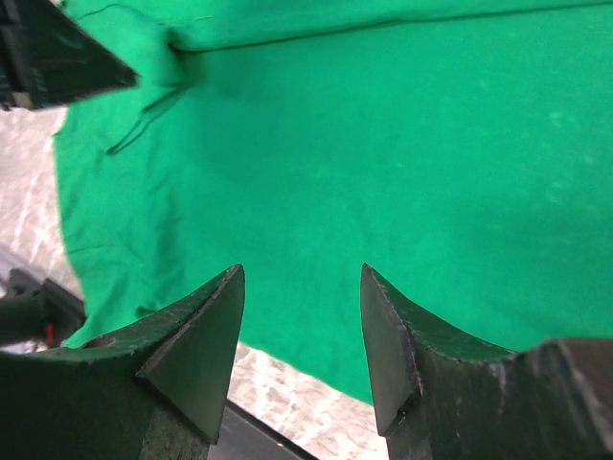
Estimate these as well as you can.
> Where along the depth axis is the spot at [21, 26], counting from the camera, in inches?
Depth: 8.7 inches.
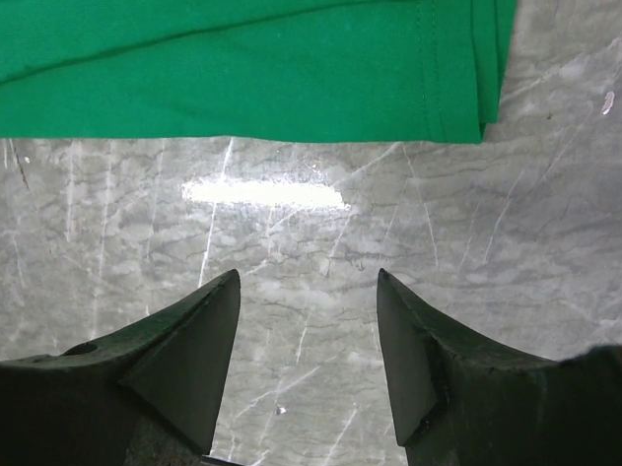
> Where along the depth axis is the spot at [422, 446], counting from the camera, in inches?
Depth: 3.2 inches.
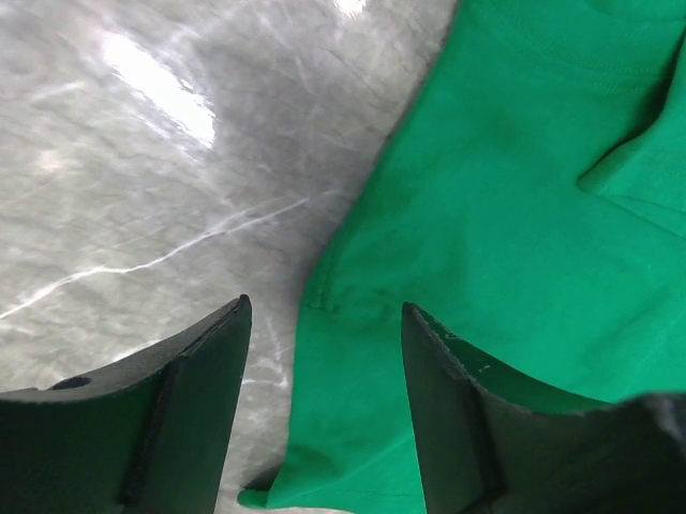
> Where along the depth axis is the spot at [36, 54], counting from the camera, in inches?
Depth: 5.4 inches.
